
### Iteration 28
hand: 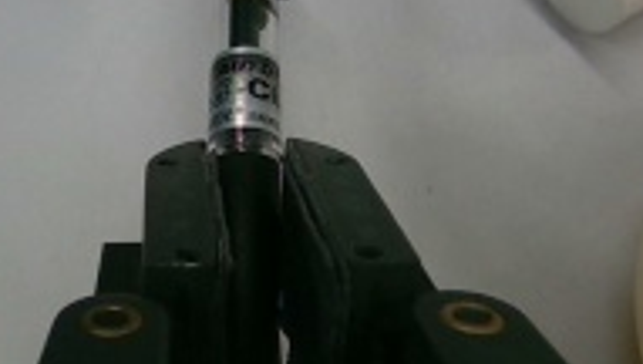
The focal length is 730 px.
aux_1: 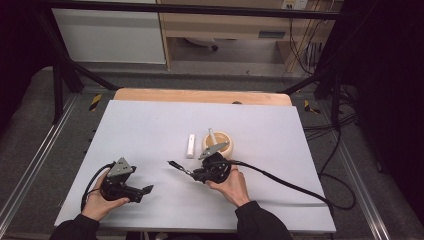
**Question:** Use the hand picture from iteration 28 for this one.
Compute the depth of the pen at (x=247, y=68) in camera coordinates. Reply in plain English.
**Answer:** The camera is 9.7 cm from the pen at (x=247, y=68).


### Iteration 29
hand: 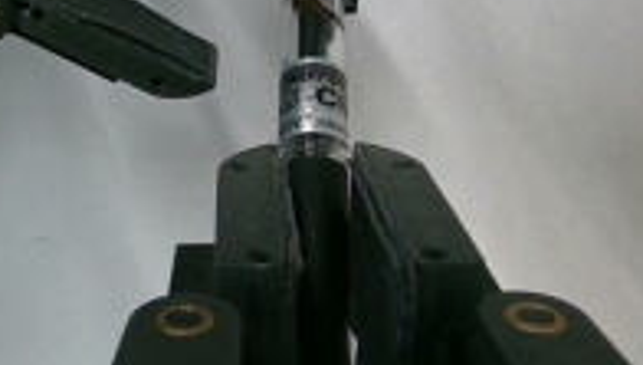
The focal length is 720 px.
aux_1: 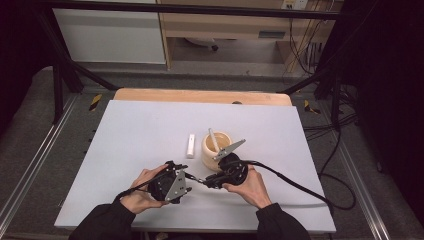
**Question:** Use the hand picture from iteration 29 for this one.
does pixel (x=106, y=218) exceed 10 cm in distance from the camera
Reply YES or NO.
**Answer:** YES

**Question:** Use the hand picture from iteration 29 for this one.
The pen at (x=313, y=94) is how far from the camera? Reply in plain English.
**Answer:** The pen at (x=313, y=94) sits about 9.7 cm away.

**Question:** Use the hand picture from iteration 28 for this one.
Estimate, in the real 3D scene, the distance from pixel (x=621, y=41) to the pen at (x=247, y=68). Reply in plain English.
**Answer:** 11.0 cm

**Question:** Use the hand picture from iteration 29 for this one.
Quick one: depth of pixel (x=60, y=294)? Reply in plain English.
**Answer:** About 19.0 cm.

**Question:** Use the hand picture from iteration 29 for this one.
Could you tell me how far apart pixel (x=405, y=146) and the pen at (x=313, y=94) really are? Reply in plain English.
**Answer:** I get 8.9 cm.

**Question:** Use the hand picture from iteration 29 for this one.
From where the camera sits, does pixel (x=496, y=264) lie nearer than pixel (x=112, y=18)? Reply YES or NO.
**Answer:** NO

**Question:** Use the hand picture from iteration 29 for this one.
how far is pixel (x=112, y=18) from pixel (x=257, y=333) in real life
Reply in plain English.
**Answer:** Just about 9.3 cm.

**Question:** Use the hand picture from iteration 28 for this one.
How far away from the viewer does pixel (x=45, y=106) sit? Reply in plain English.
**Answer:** Maybe 17.4 cm.

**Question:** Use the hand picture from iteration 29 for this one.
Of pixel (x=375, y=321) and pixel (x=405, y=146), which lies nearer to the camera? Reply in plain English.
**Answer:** Pixel (x=375, y=321) is closer.

